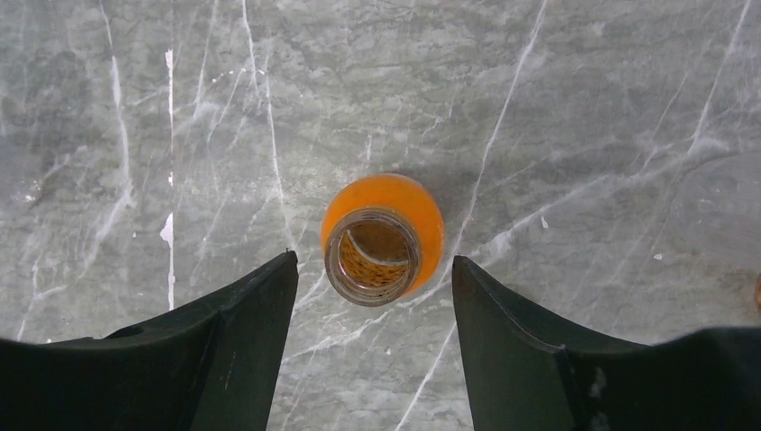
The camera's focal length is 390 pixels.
- how far is the bottle at x=717, y=199 away from the gripper tips
A) 14.9 cm B) 23.7 cm
- B
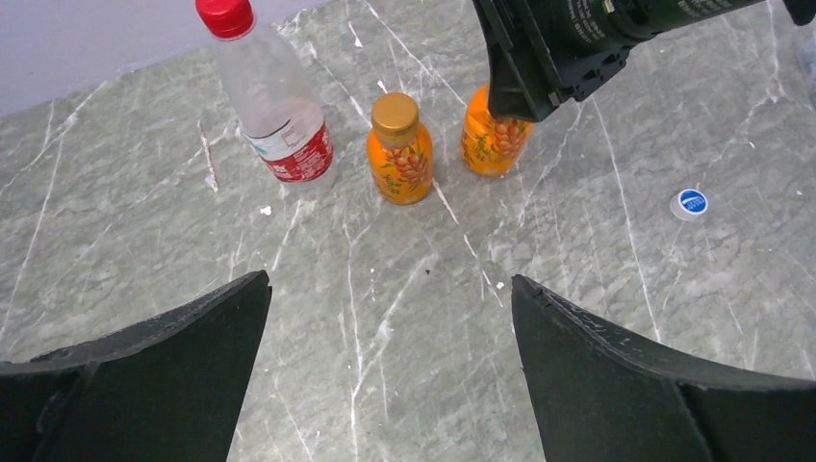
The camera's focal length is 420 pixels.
- how far is the red cap away from the gripper tips
A) 21.5 cm B) 13.7 cm
- A
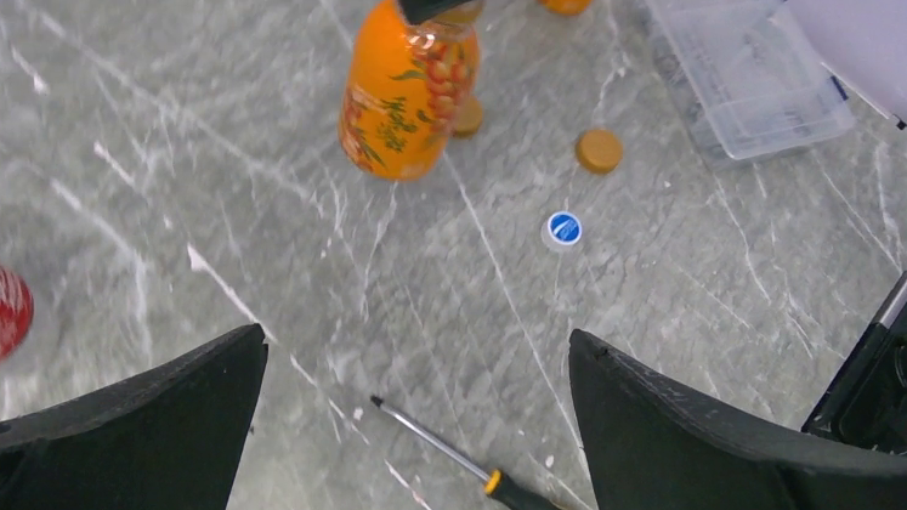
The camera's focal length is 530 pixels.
- how far is the bottle at x=414, y=50 away from the gripper tips
A) 26.5 cm B) 15.8 cm
- B
